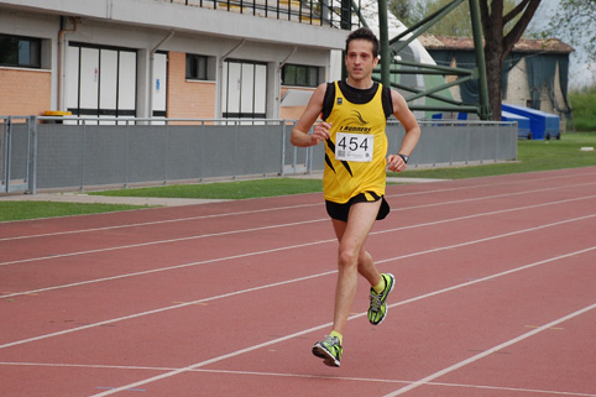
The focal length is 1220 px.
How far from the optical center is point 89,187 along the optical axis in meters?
23.1

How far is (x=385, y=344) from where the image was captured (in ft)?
27.2

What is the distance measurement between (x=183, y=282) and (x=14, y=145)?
35.8ft

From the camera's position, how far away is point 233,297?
33.9 ft

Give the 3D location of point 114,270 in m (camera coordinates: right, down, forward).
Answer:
(-1.80, 0.70, 12.02)

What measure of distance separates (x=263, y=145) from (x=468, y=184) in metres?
4.85

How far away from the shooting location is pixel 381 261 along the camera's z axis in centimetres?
1321

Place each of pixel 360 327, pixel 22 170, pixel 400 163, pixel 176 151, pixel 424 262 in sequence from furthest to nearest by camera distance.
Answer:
pixel 176 151 > pixel 22 170 > pixel 424 262 > pixel 360 327 > pixel 400 163

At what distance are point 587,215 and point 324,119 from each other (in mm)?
12939

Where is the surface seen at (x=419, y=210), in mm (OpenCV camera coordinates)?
(2022, 205, 20320)

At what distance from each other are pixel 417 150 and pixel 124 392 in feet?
97.3

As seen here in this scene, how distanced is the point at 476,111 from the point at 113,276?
32548 millimetres

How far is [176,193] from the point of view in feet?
76.0

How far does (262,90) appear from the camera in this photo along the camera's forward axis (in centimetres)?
3920

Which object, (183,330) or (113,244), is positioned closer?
(183,330)

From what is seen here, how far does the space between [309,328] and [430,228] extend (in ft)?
28.2

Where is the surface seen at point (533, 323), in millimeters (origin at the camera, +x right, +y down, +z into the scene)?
(1774, 940, 9218)

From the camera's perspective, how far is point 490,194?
2497cm

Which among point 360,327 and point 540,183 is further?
point 540,183

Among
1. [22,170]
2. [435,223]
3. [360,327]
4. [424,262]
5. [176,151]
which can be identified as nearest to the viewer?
[360,327]

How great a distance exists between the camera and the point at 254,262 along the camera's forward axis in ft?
42.0

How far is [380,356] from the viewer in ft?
25.7

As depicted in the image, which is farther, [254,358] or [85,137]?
[85,137]
